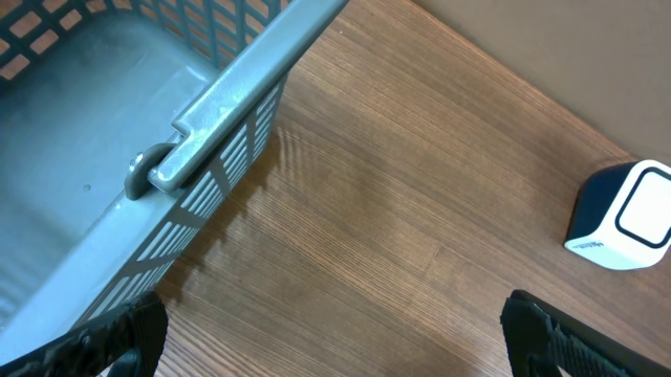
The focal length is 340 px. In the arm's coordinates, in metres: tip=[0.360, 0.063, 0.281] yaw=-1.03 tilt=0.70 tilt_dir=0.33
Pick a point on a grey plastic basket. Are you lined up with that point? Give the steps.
Grey plastic basket: at (115, 80)
Where the gripper would land if it went straight down: (287, 278)
Gap right in the picture ≈ -0.191 m
Gap up in the picture ≈ 0.204 m
Picture right, in the arm's axes = (cos(yaw), sin(yaw)) = (cos(-1.03), sin(-1.03)) = (0.515, -0.857)
Picture up, in the arm's axes = (-sin(yaw), cos(yaw)) = (0.857, 0.515)
Move = gap right · picture right + gap up · picture up = -0.191 · (0.515, -0.857) + 0.204 · (0.857, 0.515) = (0.076, 0.269) m
Target = tip + move = (0.360, 0.063) + (0.076, 0.269) = (0.436, 0.332) m
Length of the move = √(0.076² + 0.269²) = 0.280 m
Lined up (within 0.02 m)? 0.280 ≥ 0.02, so no
